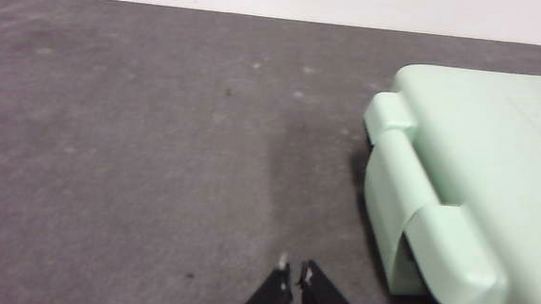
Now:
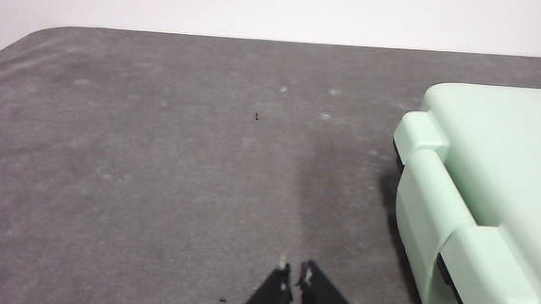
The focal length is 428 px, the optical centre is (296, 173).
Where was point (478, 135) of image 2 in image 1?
[446, 116]
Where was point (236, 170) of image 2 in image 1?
[206, 146]
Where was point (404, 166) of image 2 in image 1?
[373, 146]
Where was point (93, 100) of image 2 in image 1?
[57, 70]
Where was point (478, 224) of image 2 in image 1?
[441, 203]
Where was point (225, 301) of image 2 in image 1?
[192, 277]
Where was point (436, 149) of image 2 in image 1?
[405, 130]
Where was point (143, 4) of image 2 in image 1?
out of view
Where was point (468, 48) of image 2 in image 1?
[441, 31]
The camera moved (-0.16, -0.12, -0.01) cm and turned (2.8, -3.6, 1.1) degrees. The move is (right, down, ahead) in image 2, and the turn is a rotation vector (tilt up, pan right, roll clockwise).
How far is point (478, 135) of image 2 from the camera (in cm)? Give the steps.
In image 1: (446, 116)
Lens distortion: small
With the camera's turn undone = (446, 116) rotated by (-2.8, 3.6, -1.1) degrees = (475, 133)
Parallax in x = 475 - 478 = -3 px, too small to triangulate
Depth: about 26.4 cm
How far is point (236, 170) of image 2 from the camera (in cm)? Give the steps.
In image 1: (206, 146)
Lens distortion: small
With the camera's turn undone = (206, 146) rotated by (-2.8, 3.6, -1.1) degrees = (234, 169)
Parallax in x = 234 - 236 = -2 px, too small to triangulate
Depth: about 36.6 cm
